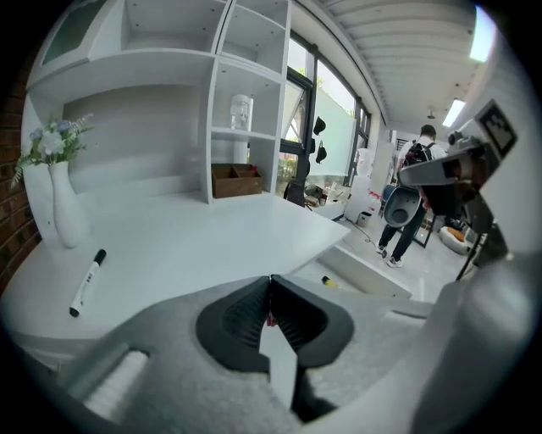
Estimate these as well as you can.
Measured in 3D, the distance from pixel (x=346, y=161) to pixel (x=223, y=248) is 302.4 cm.
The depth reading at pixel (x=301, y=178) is 158.4 cm.
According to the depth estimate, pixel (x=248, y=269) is 18.9 cm from the camera.
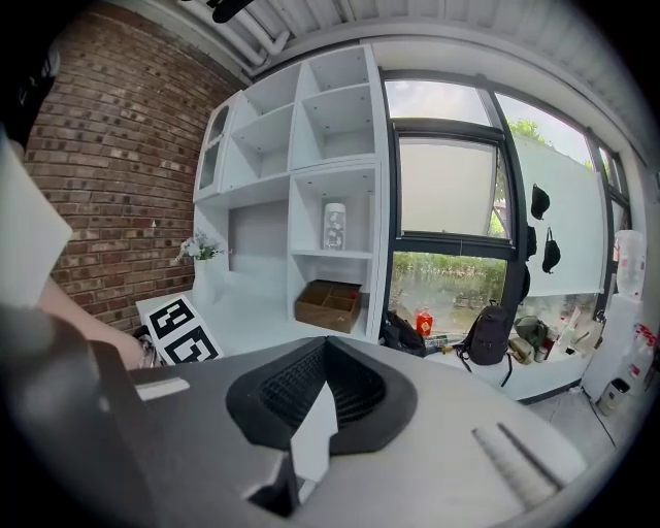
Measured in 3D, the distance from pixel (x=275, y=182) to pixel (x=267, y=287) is 55.3 cm.
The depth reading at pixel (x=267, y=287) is 82.8 cm.
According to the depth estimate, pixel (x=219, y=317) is 49.3 cm from the camera.
